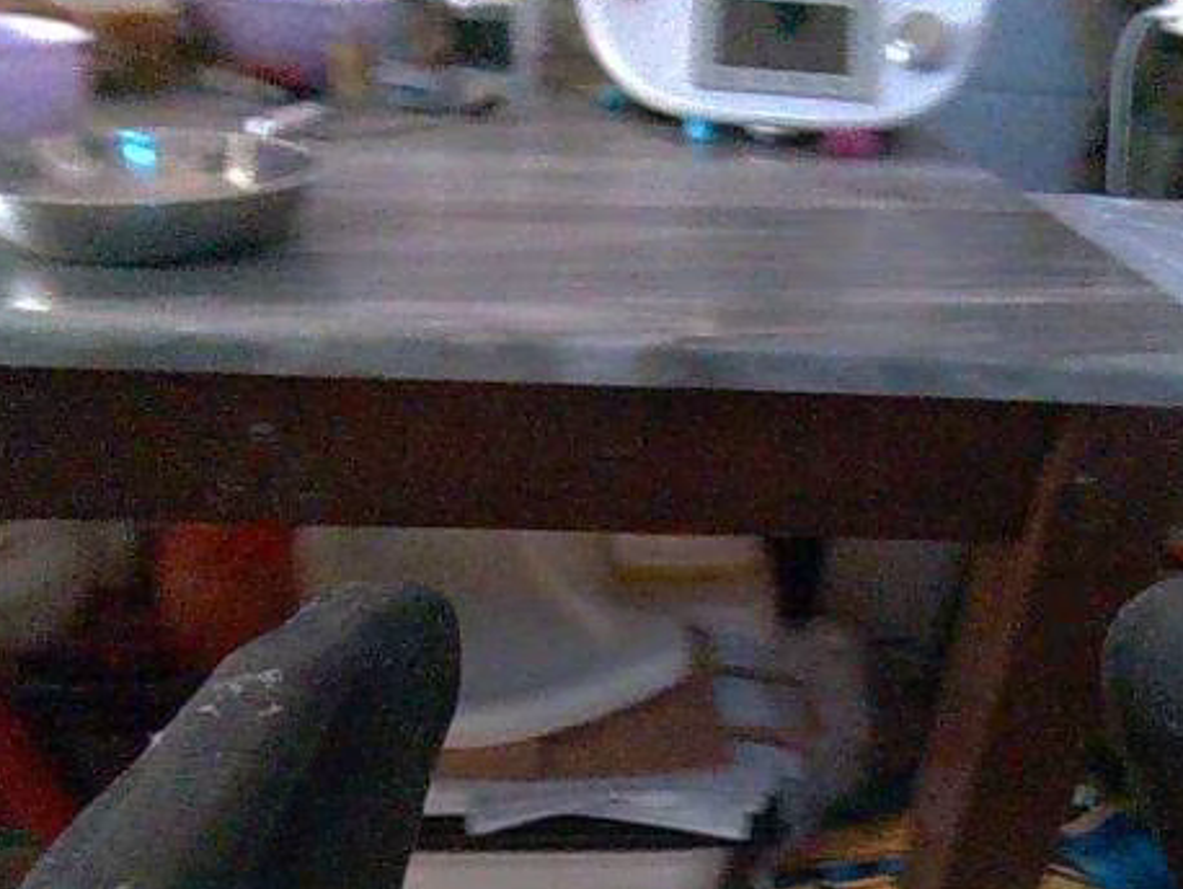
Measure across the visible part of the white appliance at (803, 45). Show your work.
Physical size ≈ 24.7 cm
Edges: (590, 45), (975, 45)
Size in the image = 975 - 590 = 385 px
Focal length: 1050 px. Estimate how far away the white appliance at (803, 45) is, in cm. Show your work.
Distance from the camera = focal length * physical size / size in the image = 1050 * 24.7 / 385 = 67.4 cm
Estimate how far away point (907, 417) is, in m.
0.383
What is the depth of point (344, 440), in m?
0.381
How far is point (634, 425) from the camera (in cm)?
37.8
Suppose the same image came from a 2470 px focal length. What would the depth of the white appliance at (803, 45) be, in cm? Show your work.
Distance from the camera = focal length * physical size / size in the image = 2470 * 24.7 / 385 = 158.5 cm
